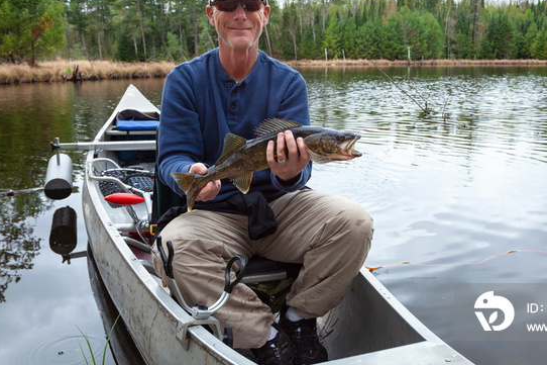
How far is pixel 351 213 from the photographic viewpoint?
2.67 meters

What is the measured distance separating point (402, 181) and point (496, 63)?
6110 centimetres

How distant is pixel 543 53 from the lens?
64.3 meters

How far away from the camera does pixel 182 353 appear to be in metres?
2.59

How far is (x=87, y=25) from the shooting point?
56.7m

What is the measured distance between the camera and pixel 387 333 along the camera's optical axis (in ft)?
8.98

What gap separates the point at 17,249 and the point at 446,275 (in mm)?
5226

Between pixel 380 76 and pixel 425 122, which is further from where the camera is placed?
pixel 380 76

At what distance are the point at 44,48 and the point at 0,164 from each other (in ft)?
96.7

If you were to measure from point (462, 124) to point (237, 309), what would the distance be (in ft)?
43.6

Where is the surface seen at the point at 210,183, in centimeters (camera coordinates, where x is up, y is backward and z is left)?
(0, -271, 35)

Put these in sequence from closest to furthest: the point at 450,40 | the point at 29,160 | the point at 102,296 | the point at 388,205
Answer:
the point at 102,296
the point at 388,205
the point at 29,160
the point at 450,40

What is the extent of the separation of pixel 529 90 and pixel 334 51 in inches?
1894

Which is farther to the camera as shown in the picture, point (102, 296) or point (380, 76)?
point (380, 76)

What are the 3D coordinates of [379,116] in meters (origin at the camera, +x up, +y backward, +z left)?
(2.24, -16.33, -3.64)

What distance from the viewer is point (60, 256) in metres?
6.17

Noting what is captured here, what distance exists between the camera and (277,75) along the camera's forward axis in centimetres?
314

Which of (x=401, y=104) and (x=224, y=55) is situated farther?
(x=401, y=104)

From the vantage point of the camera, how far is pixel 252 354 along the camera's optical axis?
2714 mm

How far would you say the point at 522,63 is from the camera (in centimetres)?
6050

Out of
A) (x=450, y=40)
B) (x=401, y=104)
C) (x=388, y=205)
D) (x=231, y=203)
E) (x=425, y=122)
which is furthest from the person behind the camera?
(x=450, y=40)

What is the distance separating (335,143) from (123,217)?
395cm

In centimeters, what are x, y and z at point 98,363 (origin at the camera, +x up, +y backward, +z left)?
(-148, -409, 143)
